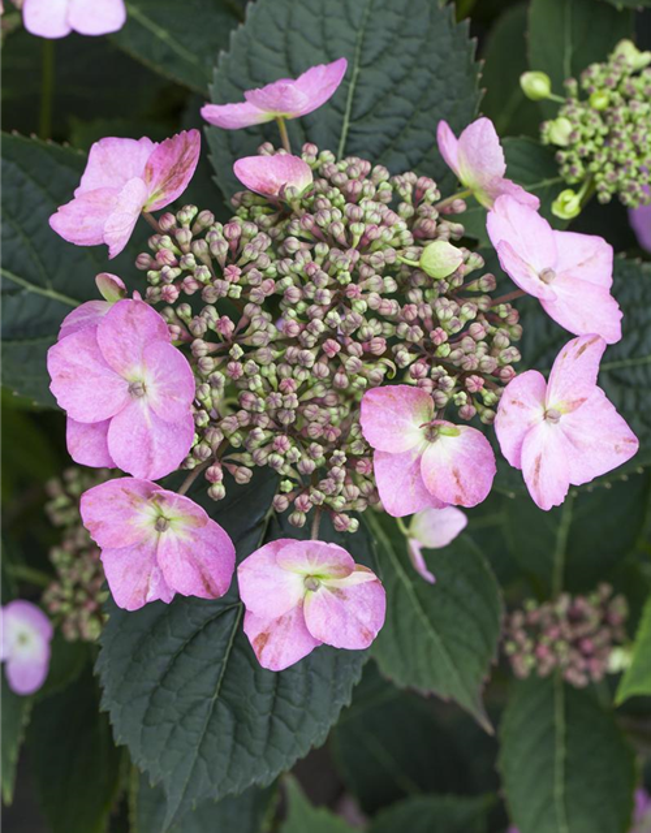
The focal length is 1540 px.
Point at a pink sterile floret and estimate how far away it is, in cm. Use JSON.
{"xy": [125, 392], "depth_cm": 33.7}
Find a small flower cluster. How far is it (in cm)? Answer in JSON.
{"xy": [74, 559], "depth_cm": 48.1}
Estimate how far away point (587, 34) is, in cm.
46.8
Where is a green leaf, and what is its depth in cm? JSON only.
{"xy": [436, 620], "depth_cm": 44.6}
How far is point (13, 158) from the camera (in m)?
0.418
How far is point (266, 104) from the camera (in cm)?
36.3
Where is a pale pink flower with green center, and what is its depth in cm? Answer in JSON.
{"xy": [563, 424], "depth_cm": 34.6}
